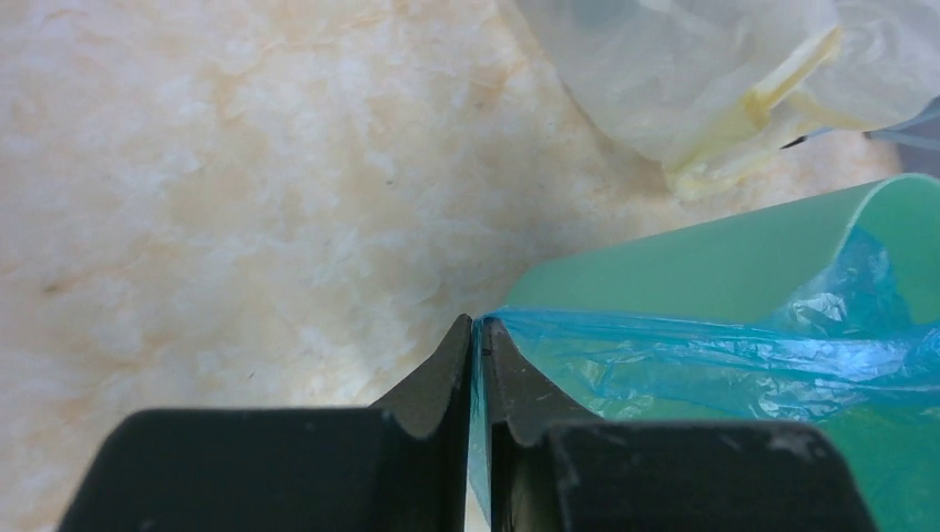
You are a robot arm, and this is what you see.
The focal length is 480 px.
Q1. right shift needed to reach the blue trash bag @ (830, 366)?
A1. yes

Q2. Give me the range from the camera to the blue trash bag @ (830, 366). I need it in centimetres. Number only.
A2. 22.6

